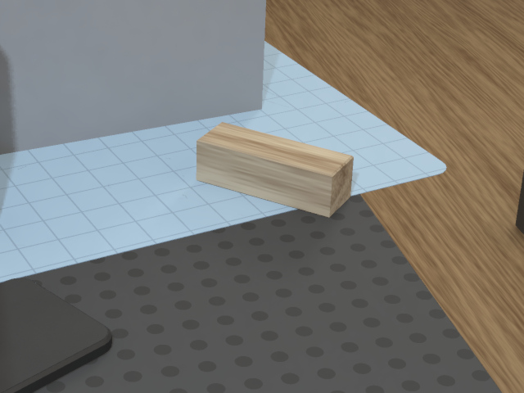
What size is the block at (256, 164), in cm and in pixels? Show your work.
True size ~ 9.3 cm
Edge pixels: (196, 148), (350, 189)
Apparent size = sqrt((350 - 196)**2 + (189 - 148)**2) = 159 px
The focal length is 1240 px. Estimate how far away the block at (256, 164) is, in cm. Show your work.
Distance = focal length * true size / apparent size = 1240 * 9.3 / 159 = 72.5 cm
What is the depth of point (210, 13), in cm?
78.1
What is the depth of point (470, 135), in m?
2.734
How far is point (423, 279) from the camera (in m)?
2.202
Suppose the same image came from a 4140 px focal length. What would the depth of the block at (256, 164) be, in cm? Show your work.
Distance = focal length * true size / apparent size = 4140 * 9.3 / 159 = 242.2 cm
